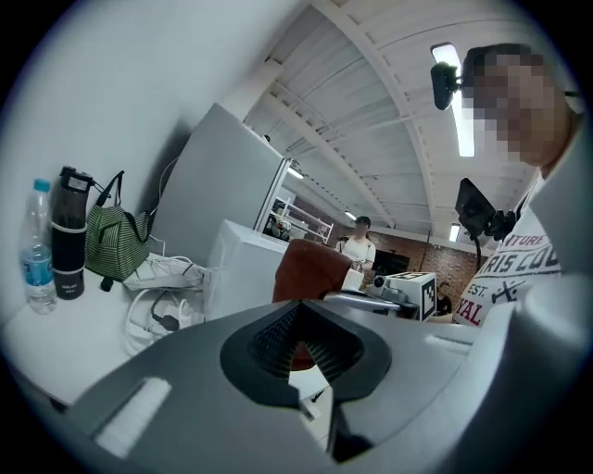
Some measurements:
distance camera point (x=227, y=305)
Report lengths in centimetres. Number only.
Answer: 22.0
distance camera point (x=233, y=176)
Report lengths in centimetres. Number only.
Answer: 64.6
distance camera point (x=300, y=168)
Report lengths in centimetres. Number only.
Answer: 365.8
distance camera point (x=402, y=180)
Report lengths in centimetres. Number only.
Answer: 236.9
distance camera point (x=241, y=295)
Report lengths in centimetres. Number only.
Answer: 23.0
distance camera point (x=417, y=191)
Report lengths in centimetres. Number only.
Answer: 241.2
